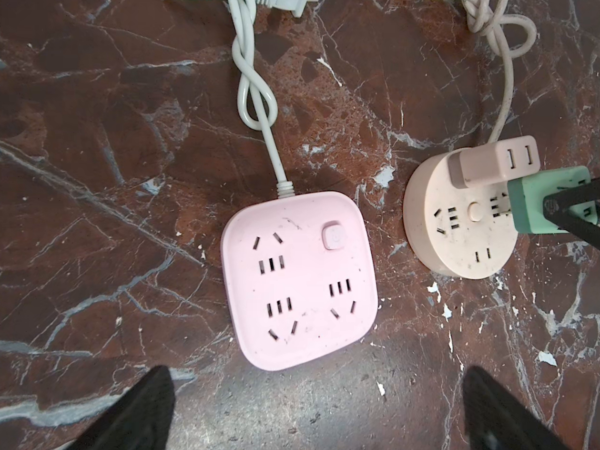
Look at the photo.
my fingertips and the pink square socket at pixel (300, 280): how far apart in cm? A rough figure will do.
Answer: 11 centimeters
Do I correct left or right to get aligned with the green plug at pixel (533, 205)?
Answer: right
